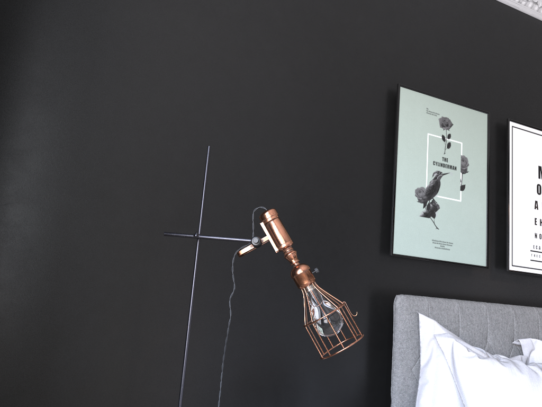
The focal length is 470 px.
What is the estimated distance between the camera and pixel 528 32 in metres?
3.61

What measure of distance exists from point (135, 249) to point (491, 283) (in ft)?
7.63

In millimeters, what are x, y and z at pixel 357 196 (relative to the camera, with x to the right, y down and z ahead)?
(507, -94, 2768)

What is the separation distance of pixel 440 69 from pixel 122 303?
2509mm

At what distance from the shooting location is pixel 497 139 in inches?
131

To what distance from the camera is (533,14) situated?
11.9 ft

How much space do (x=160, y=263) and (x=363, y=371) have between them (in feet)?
4.27

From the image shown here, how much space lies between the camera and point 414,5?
10.3 feet

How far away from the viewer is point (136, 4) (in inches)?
92.6

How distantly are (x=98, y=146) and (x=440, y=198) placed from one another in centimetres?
205

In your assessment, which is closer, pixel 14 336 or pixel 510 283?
pixel 14 336

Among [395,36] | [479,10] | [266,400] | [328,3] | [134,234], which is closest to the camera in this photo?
[134,234]

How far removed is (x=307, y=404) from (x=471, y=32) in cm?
274

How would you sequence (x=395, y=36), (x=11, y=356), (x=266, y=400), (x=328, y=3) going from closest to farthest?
(x=11, y=356) → (x=266, y=400) → (x=328, y=3) → (x=395, y=36)

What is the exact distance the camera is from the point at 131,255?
220cm

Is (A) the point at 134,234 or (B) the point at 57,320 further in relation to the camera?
(A) the point at 134,234

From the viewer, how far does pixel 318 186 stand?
267 cm

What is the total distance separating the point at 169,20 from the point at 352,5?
1.19 meters

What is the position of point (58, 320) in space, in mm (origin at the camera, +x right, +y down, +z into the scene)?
(-924, 469, 2041)

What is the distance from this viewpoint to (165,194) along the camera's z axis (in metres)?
2.30

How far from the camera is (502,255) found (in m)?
3.21

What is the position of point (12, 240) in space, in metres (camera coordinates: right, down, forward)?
(-1.10, 0.12, 2.00)

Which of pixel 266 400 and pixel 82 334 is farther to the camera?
pixel 266 400
